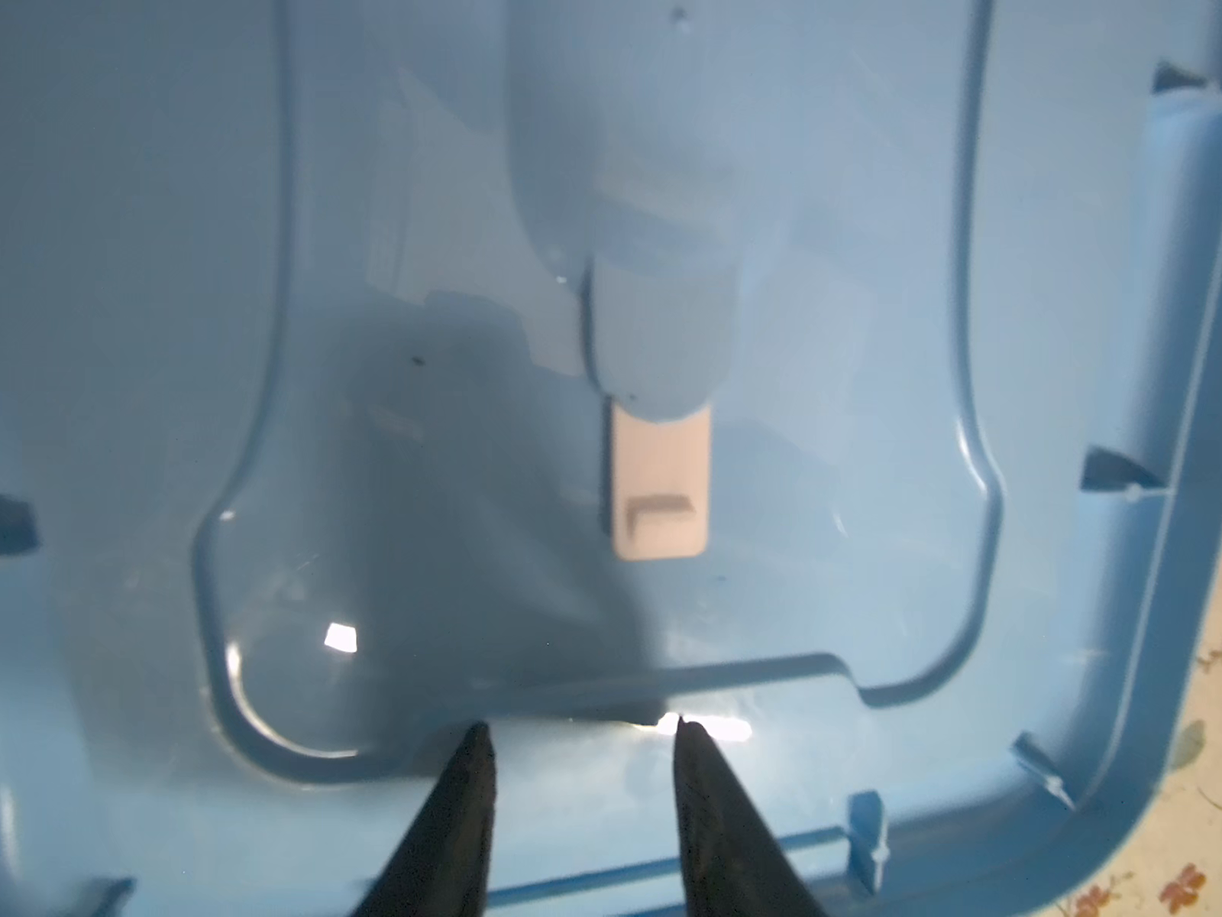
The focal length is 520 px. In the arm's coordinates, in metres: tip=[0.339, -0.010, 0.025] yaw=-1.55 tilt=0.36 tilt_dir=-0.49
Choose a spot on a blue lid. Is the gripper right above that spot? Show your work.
Blue lid: at (88, 318)
Spot straight below the gripper: (572, 724)
Offset right in the image ≈ -0.073 m
Offset up in the image ≈ 0.073 m
Image right, in the arm's axes = (cos(yaw), sin(yaw)) = (cos(-1.55), sin(-1.55)) = (0.021, -1.000)
Image up, in the arm's axes = (-sin(yaw), cos(yaw)) = (1.000, 0.021)
Move = offset right × image right + offset up × image up = -0.073 × (0.021, -1.000) + 0.073 × (1.000, 0.021) = (0.071, 0.075) m
Goal = tip + move = (0.339, -0.010) + (0.071, 0.075) = (0.410, 0.065) m
Length of the move = √(0.071² + 0.075²) = 0.103 m
Lined up (within 0.02 m)? 0.103 ≥ 0.02, so no
